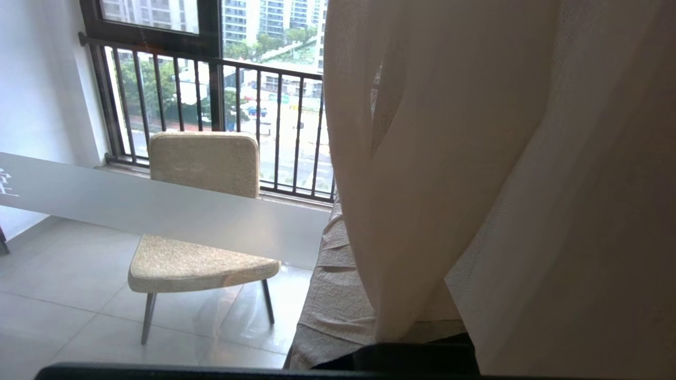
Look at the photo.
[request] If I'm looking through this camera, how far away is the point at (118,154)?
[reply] It's 2.171m away.
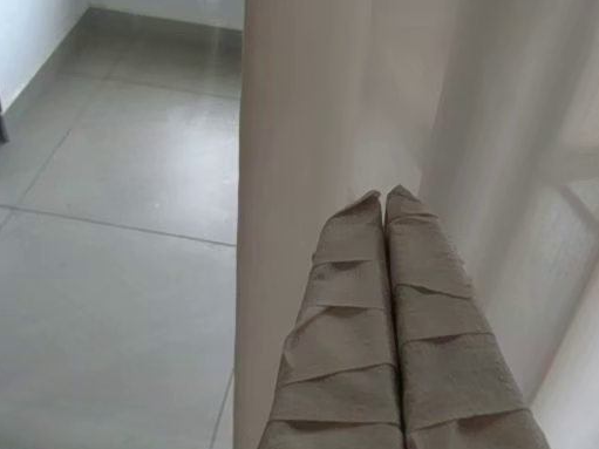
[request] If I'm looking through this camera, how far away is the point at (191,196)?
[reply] It's 1.738m away.
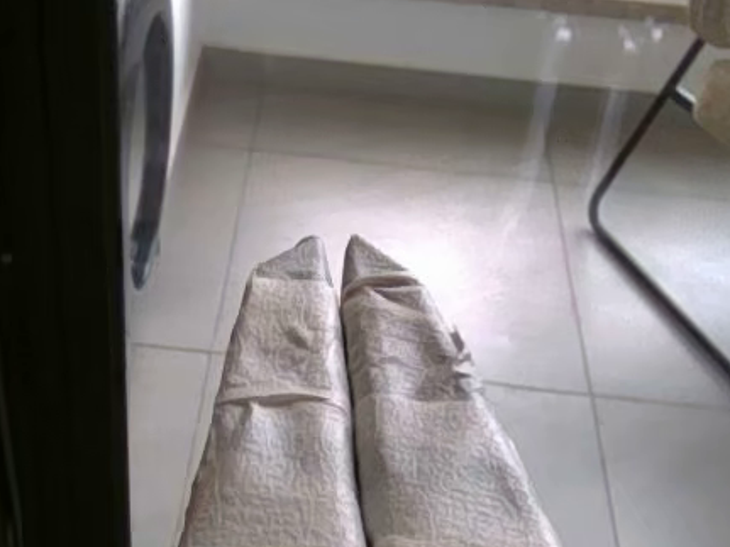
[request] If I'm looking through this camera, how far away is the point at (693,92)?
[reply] It's 1.829m away.
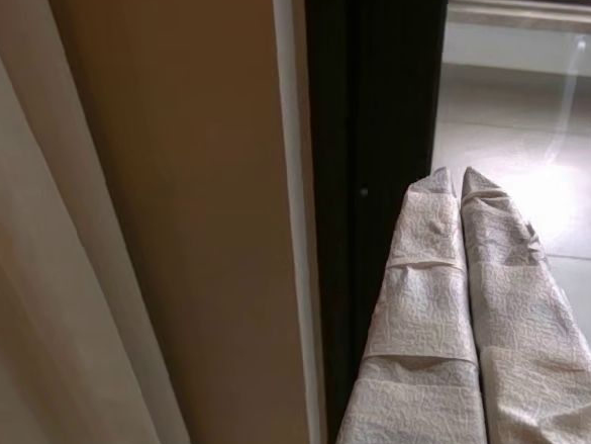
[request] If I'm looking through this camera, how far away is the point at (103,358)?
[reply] It's 0.601m away.
